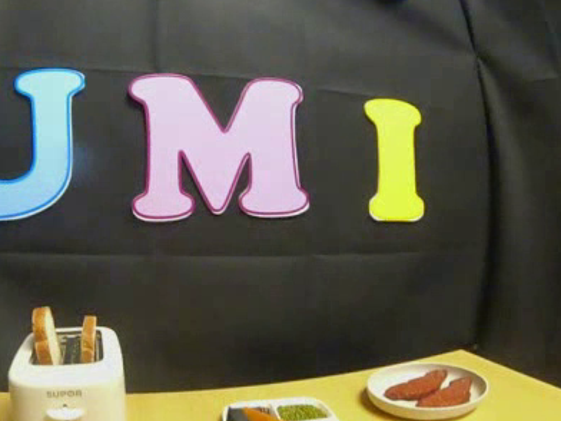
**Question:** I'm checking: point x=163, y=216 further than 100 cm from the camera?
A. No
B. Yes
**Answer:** A

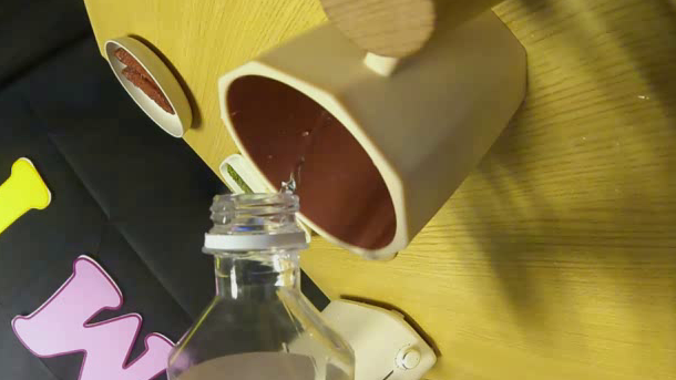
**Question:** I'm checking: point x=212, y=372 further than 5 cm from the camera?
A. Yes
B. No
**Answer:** A

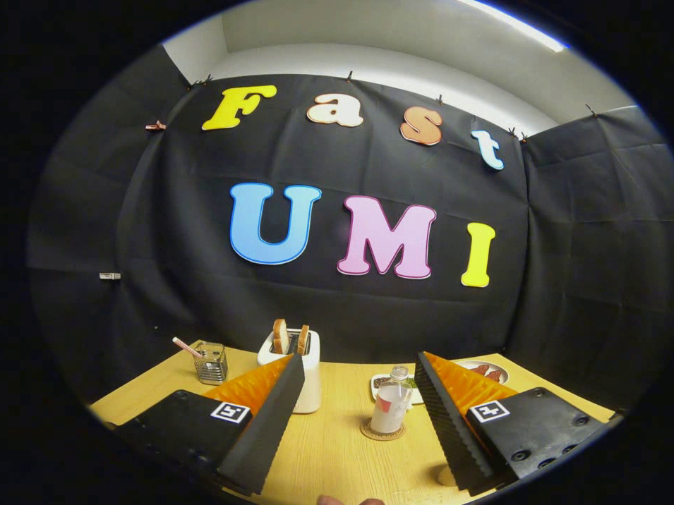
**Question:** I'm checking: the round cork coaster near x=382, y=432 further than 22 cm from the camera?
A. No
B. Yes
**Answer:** B

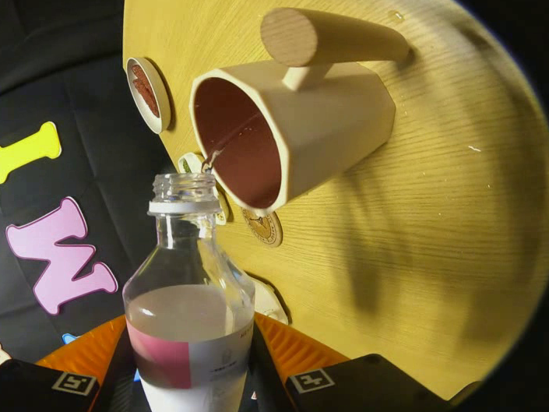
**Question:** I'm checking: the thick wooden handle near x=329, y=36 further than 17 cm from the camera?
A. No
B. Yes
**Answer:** A

